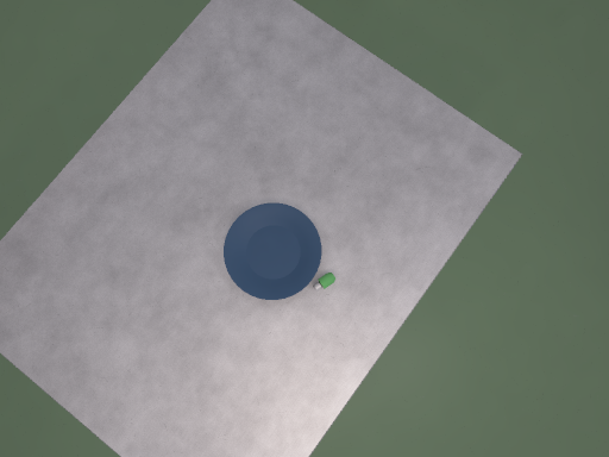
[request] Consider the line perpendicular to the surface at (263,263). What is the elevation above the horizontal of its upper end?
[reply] About 90°.
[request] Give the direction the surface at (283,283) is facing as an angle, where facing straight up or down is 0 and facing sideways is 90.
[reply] About 26°.
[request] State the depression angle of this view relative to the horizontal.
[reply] About 79°.
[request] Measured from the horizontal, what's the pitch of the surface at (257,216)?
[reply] About 29°.
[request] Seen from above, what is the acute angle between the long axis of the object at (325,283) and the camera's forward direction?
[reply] About 59°.
